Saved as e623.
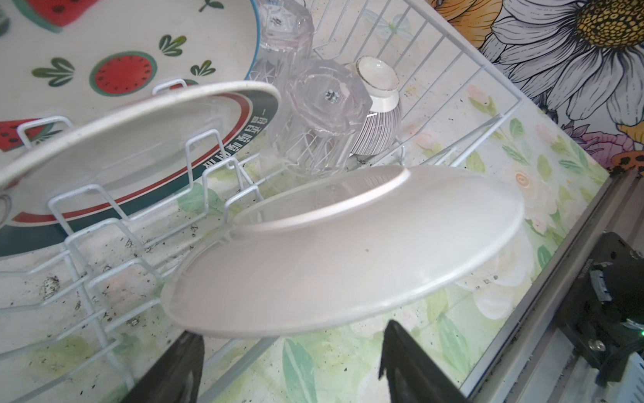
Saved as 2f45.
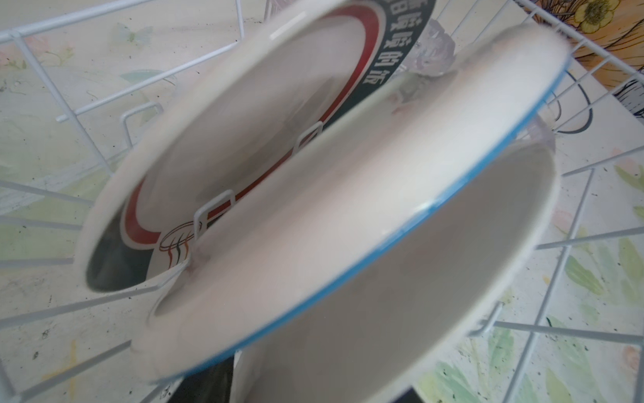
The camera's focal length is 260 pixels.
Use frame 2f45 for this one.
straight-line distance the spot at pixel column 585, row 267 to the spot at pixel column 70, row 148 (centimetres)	52.8
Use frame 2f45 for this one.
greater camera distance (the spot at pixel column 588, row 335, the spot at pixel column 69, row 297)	spot at pixel column 588, row 335
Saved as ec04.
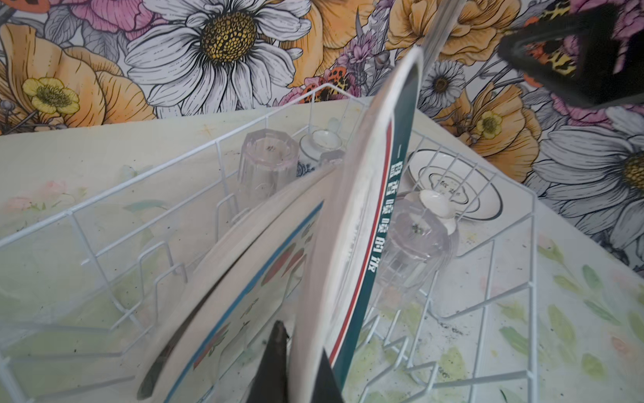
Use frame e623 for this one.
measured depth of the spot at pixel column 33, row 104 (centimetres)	12.7
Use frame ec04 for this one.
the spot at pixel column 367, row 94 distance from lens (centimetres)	76.1
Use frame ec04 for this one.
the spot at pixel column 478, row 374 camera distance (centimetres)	31.5
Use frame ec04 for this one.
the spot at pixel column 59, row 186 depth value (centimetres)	30.5
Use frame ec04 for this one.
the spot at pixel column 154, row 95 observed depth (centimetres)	43.0
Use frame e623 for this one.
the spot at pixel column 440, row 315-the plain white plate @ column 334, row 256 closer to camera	plain white plate @ column 334, row 256
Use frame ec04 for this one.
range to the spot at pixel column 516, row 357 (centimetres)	34.2
